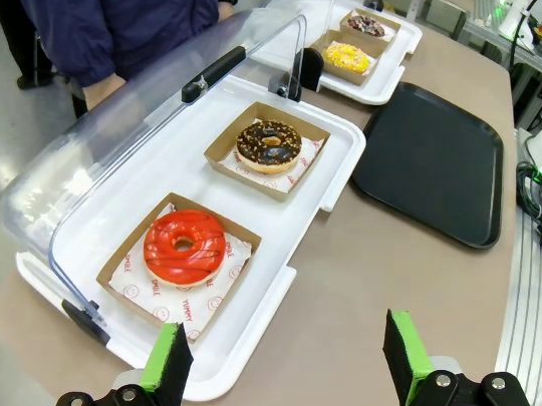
[request] More than 30 cm between the camera and the spot at pixel [510, 370]? Yes or no?
[reply] Yes
[request] When you look at this picture and think about how far things are from the camera, which would you say is nearer, the spot at pixel [55, 196] or the spot at pixel [110, 56]?
[reply] The spot at pixel [55, 196] is the nearer one.
[request] How far into the scene is the spot at pixel [339, 328], counting from the camera? No need to be exact.
[reply] 39 cm or so.
[request] How far from the camera would you say the spot at pixel [536, 179] is? No need to be exact.
[reply] It's about 77 cm away.
